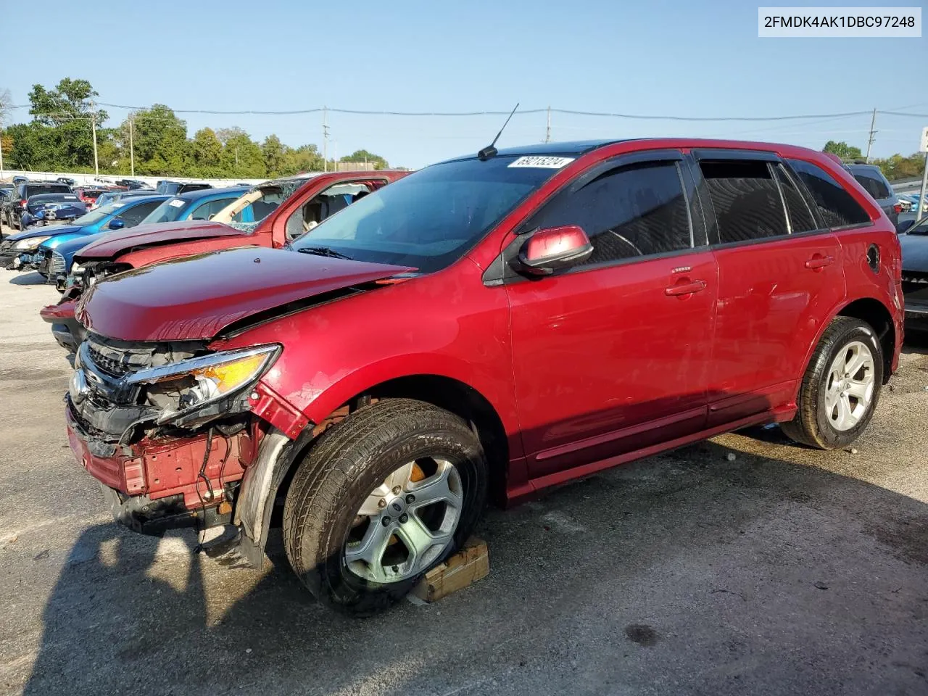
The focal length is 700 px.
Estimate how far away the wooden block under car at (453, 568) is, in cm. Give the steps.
Opposite edges: (417, 599), (486, 544)
Physical size ≈ 37.4 cm
Size in the image = √((486 − 417)² + (599 − 544)²) = 88 px
Distance = focal length × physical size ÷ size in the image = 700 × 37.4 ÷ 88 = 297.5 cm
